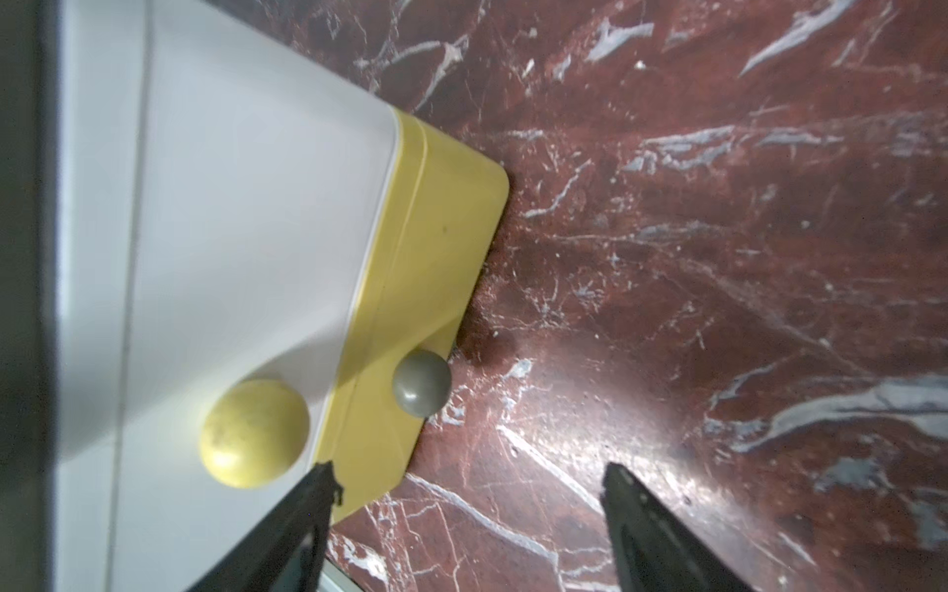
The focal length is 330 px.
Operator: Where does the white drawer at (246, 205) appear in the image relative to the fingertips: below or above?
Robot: above
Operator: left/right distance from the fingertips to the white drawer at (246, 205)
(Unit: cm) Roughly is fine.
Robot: 6 cm left
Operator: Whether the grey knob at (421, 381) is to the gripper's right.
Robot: no
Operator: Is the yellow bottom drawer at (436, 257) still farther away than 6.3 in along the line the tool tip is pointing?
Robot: no
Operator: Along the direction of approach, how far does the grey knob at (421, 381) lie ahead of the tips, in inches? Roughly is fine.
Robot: 2 in
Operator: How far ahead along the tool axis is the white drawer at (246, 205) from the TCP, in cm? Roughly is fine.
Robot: 2 cm
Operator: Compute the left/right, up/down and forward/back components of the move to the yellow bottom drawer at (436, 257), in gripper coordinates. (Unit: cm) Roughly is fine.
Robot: 1 cm left, 4 cm up, 7 cm forward
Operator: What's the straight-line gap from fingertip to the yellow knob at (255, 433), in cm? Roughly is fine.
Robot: 6 cm
